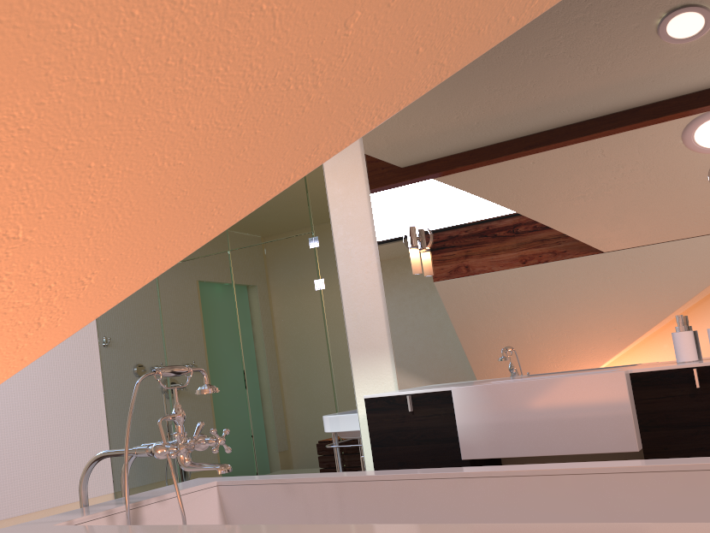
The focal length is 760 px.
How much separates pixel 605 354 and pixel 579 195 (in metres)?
0.64

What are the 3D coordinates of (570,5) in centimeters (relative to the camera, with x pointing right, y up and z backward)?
(88, 107, -322)

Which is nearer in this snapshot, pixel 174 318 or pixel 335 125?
pixel 335 125

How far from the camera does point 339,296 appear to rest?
15.7 ft

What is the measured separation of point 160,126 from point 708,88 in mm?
2732

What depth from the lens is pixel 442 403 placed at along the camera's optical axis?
2.91 m

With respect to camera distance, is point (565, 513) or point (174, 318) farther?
point (174, 318)

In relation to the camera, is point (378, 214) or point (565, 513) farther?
point (378, 214)

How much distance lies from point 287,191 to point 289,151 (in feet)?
13.9

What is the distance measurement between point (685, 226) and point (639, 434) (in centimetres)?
84

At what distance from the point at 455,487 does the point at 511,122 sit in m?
1.82

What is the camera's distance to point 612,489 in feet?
5.77

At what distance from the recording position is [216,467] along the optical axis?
76.0 inches

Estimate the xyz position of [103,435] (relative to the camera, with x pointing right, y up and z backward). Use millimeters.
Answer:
(-1910, -1286, -5638)

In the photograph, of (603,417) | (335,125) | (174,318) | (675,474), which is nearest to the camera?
(335,125)

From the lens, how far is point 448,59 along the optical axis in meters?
0.89

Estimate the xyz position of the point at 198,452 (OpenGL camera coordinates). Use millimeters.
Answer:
(-1103, -1310, -5251)

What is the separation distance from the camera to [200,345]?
5.29m

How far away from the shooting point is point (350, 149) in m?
3.64

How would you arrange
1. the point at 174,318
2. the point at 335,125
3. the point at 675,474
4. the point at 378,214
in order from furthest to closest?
the point at 174,318 > the point at 378,214 > the point at 675,474 > the point at 335,125

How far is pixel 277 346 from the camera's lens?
499cm

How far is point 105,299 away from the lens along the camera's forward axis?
88cm

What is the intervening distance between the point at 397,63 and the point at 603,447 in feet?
6.74
